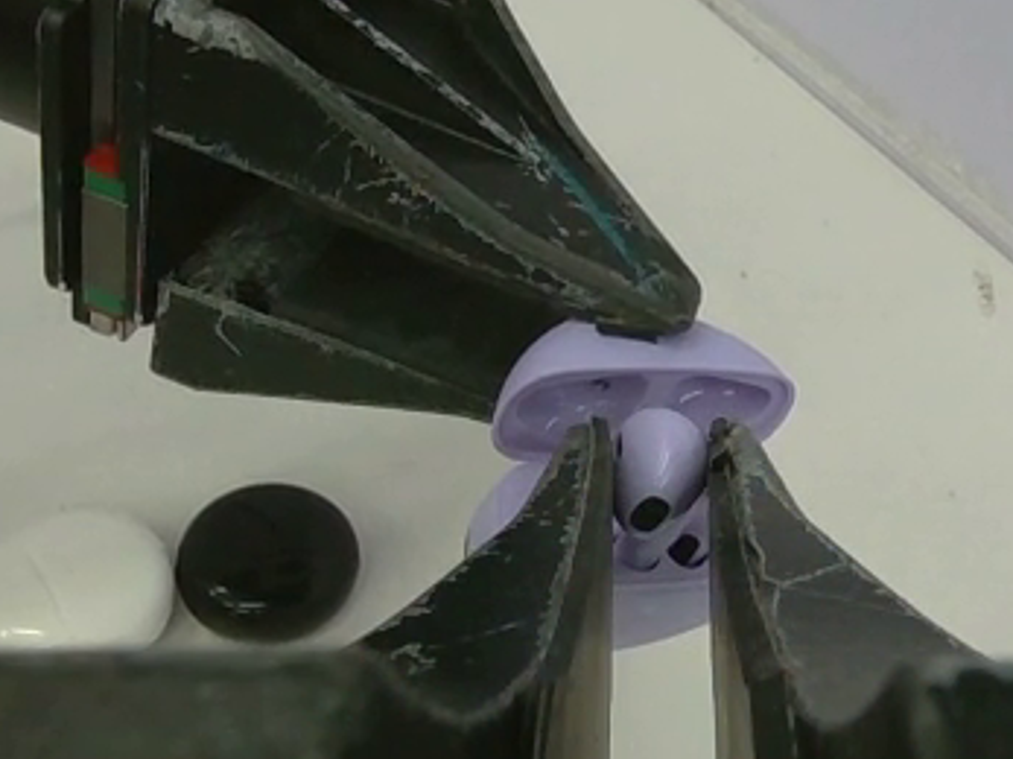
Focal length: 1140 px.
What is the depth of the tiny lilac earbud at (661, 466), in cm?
15.0
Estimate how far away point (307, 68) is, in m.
0.15
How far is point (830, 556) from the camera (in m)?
0.10
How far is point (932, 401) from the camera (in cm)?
47.0
